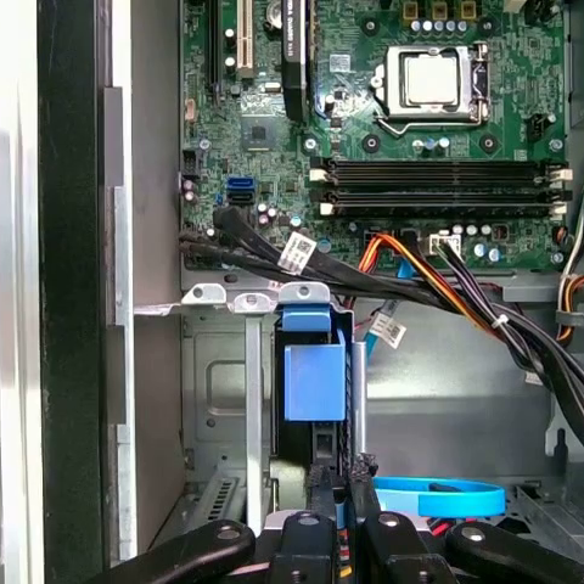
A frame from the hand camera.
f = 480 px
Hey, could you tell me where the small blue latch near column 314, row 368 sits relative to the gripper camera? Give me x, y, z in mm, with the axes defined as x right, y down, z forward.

(1, 24, 165)

